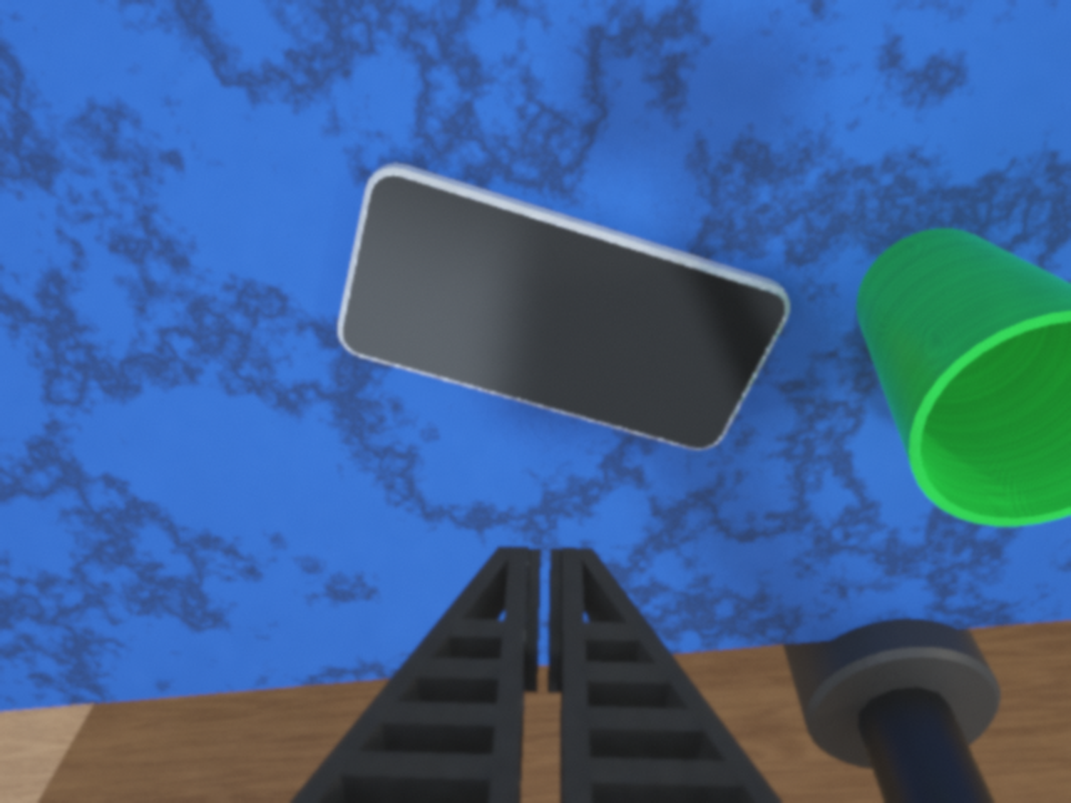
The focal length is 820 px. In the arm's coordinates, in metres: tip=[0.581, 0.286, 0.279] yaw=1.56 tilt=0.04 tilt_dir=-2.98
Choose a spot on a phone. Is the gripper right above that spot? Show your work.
Phone: at (553, 310)
Where the gripper would land: (557, 134)
Error right in the picture ≈ 0.000 m
Error up in the picture ≈ -0.060 m
Picture right, in the arm's axes = (cos(yaw), sin(yaw)) = (cos(1.56), sin(1.56)) = (0.011, 1.000)
Picture up, in the arm's axes = (-sin(yaw), cos(yaw)) = (-1.000, 0.011)
Move = error right * picture right + error up * picture up = 0.000 * (0.011, 1.000) + (-0.060) * (-1.000, 0.011) = (0.060, -0.001) m
Goal = tip + move = (0.581, 0.286) + (0.060, -0.001) = (0.641, 0.285) m
Length of the move = sqrt(0.060^2 + (-0.001)^2) = 0.060 m
Lined up (within 0.02 m)? 0.060 >= 0.02, so no
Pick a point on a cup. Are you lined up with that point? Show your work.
Cup: at (999, 397)
Where the gripper would land: (557, 134)
Error right in the picture ≈ 0.150 m
Error up in the picture ≈ -0.074 m
Picture right, in the arm's axes = (cos(yaw), sin(yaw)) = (cos(1.56), sin(1.56)) = (0.011, 1.000)
Picture up, in the arm's axes = (-sin(yaw), cos(yaw)) = (-1.000, 0.011)
Move = error right * picture right + error up * picture up = 0.150 * (0.011, 1.000) + (-0.074) * (-1.000, 0.011) = (0.076, 0.149) m
Goal = tip + move = (0.581, 0.286) + (0.076, 0.149) = (0.657, 0.435) m
Length of the move = sqrt(0.076^2 + 0.149^2) = 0.167 m
Lined up (within 0.02 m)? 0.167 >= 0.02, so no
